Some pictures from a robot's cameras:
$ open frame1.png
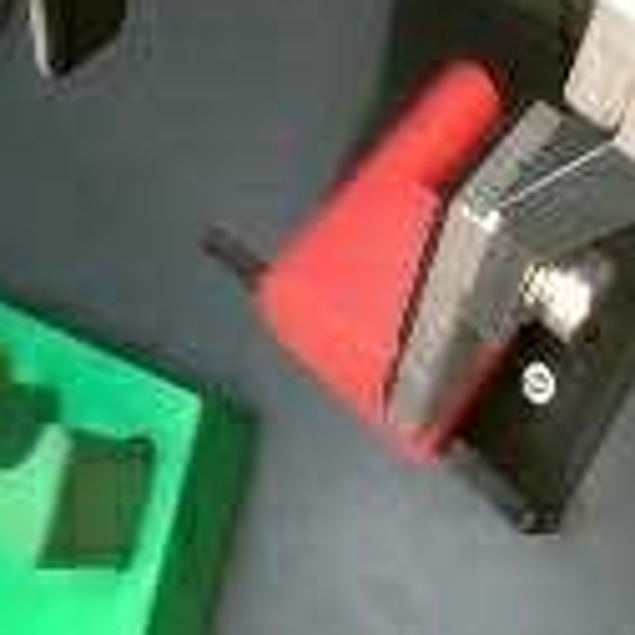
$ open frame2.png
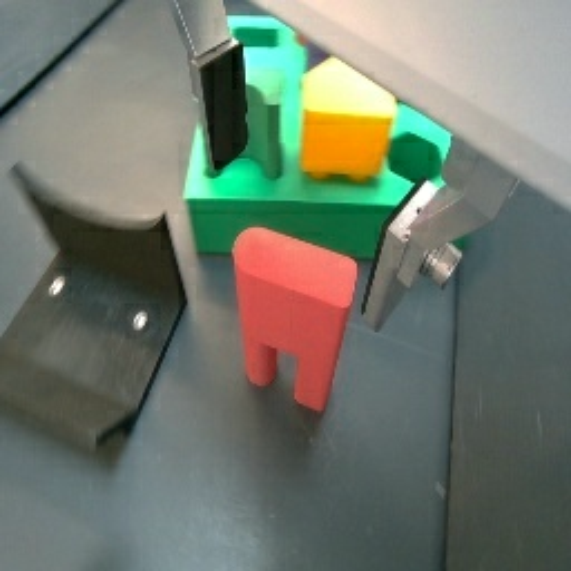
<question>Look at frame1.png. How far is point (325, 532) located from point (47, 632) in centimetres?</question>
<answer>approx 11.2 centimeters</answer>
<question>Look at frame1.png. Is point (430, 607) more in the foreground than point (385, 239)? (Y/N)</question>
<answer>N</answer>
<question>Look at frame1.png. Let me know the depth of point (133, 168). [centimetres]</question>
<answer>Depth: 36.6 centimeters.</answer>
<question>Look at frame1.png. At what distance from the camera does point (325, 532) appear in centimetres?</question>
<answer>I'd estimate 31.1 centimeters.</answer>
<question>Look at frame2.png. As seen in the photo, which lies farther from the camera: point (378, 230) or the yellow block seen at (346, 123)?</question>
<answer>Point (378, 230), by depth.</answer>
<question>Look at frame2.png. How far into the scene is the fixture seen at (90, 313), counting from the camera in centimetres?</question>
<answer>Somewhere near 26.8 centimeters.</answer>
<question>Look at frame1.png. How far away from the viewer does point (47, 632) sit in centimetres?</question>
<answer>I'd estimate 29.0 centimeters.</answer>
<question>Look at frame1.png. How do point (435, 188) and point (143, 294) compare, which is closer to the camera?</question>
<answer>Point (435, 188) is nearer.</answer>
